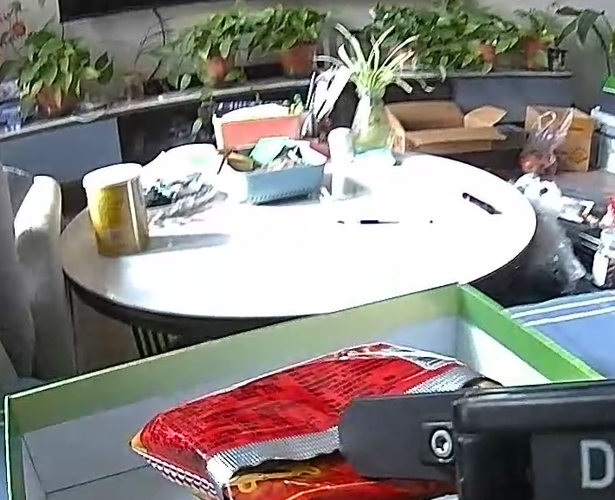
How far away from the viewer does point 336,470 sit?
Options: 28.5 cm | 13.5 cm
13.5 cm
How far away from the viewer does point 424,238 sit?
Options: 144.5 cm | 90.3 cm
90.3 cm
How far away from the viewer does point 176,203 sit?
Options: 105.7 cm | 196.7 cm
105.7 cm
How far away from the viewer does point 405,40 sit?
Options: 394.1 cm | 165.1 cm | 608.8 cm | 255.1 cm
255.1 cm
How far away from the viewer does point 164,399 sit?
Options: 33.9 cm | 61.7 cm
33.9 cm
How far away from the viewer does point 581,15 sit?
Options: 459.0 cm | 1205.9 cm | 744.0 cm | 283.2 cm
283.2 cm
